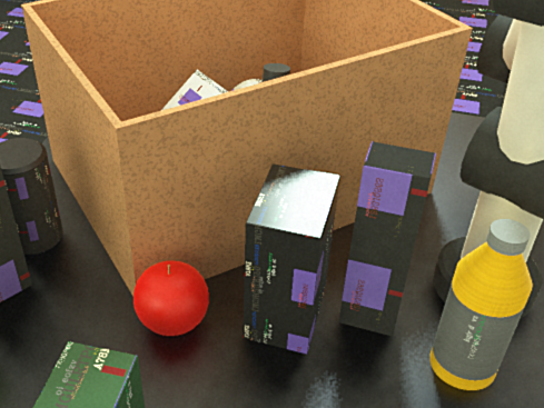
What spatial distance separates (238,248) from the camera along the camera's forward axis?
2.416 feet

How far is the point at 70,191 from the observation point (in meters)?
0.845

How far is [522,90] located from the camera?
1.844 ft

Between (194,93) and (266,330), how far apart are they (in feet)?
1.060

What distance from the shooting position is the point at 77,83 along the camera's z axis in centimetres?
63.7

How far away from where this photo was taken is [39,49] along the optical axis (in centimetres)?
74.6

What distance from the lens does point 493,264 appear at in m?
0.564

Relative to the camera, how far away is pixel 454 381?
640mm

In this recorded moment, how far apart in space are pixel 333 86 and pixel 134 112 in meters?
0.347

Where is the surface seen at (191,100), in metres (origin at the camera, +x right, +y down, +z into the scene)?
(-0.098, -0.127, 0.824)

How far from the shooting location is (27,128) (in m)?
2.062

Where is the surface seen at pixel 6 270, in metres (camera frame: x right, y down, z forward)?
(-0.276, 0.069, 0.679)

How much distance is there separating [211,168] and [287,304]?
0.148m

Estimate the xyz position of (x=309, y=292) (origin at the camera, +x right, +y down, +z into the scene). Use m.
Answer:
(0.034, 0.080, 0.610)

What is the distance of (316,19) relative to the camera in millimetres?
958
